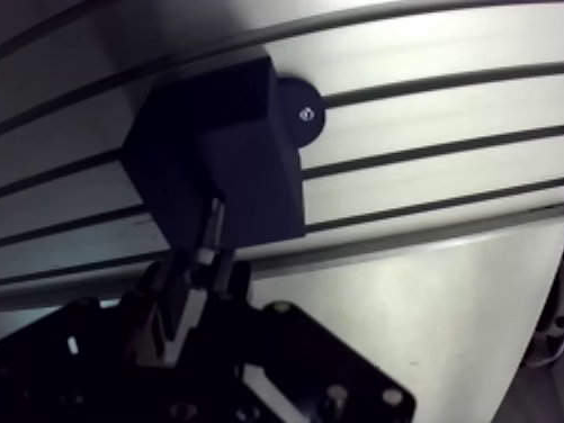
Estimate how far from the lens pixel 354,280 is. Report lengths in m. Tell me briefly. In camera coordinates, pixel 354,280 has a depth of 0.348 meters.
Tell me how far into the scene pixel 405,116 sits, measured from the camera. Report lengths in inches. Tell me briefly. Pixel 405,116 sits 10.1 inches from the camera.
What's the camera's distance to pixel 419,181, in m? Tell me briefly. Pixel 419,181 has a depth from the camera of 0.290 meters.
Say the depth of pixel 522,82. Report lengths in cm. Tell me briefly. Relative to the camera, pixel 522,82 sits at a depth of 23.4 centimeters.
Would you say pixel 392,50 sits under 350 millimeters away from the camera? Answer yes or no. yes
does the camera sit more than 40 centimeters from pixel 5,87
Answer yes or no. no
